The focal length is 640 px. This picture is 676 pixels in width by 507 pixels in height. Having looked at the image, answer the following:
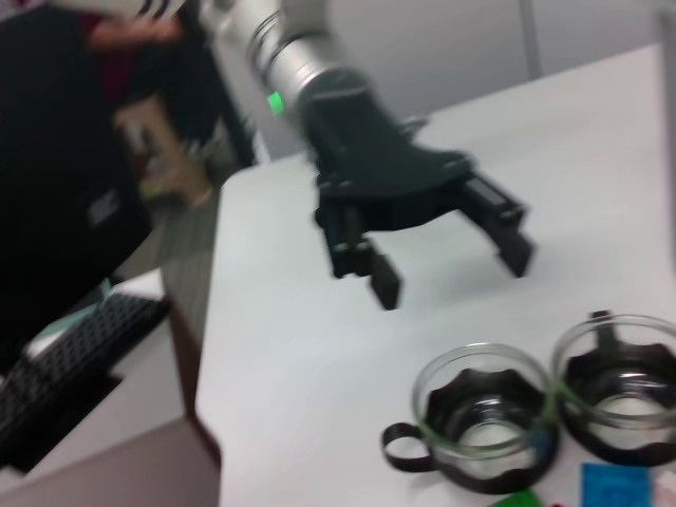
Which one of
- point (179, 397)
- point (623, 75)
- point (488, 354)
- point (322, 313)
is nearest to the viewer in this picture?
point (488, 354)

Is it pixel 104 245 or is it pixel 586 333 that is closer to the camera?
pixel 586 333

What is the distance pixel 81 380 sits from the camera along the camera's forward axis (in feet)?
2.861

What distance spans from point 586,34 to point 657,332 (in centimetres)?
57.3

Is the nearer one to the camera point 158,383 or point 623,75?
point 623,75

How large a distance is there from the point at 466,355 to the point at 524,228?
0.472ft

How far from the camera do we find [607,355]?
37.9cm

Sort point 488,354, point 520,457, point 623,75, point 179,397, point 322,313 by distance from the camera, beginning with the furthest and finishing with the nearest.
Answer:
point 179,397, point 623,75, point 322,313, point 488,354, point 520,457

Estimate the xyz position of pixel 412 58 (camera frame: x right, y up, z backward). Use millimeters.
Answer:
(91, 266, -861)

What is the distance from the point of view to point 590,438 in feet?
1.121

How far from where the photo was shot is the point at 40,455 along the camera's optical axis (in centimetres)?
79.6

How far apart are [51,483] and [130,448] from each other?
112 mm

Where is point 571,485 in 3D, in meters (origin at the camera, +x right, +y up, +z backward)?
(0.118, -0.118, -0.335)

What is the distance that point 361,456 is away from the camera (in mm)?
387

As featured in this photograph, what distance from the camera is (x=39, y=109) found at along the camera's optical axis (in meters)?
0.796

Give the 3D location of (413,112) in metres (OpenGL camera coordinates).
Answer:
(0.097, 0.205, -0.906)

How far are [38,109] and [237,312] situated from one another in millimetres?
440

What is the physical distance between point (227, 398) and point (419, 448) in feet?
0.506

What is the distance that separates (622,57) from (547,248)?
1.137ft

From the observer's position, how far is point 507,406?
1.261 ft

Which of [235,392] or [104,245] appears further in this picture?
[104,245]

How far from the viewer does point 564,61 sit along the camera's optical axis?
0.860 metres

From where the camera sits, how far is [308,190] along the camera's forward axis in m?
0.682
